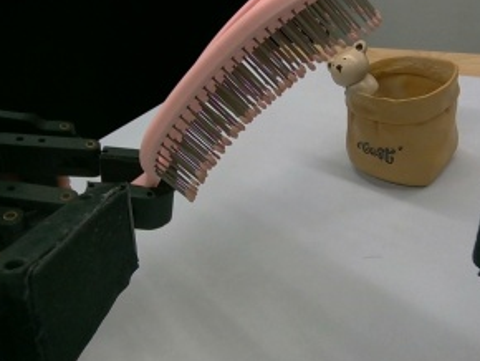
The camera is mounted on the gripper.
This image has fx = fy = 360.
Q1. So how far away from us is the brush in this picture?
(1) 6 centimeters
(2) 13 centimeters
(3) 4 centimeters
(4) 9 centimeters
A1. 2

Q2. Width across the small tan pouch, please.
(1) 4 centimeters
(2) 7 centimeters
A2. 2

